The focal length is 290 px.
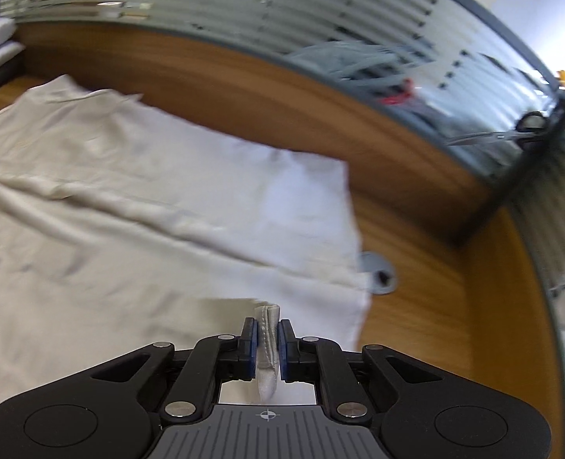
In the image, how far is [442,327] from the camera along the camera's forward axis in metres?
0.316

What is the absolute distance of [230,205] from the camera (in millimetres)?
330

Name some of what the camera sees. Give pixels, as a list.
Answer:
- grey cable grommet [377,277]

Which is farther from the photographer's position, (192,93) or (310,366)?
(192,93)

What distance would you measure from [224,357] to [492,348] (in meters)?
0.327

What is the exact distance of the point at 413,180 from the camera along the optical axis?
1.227 feet

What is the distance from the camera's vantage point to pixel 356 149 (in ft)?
1.234

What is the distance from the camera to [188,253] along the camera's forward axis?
0.879 ft

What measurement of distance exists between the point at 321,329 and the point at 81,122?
0.428 meters

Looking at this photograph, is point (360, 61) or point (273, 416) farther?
point (360, 61)

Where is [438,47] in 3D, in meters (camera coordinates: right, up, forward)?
(0.202, 0.241, 0.285)

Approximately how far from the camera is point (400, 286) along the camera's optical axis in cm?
33.8

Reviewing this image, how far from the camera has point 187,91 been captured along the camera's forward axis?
0.394 metres

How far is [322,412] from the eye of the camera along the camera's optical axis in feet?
0.174

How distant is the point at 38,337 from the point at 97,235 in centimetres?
11.6

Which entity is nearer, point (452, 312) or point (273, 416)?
point (273, 416)

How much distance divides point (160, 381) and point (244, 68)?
0.383 m

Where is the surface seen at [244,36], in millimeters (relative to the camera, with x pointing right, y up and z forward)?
(-52, 277, 351)
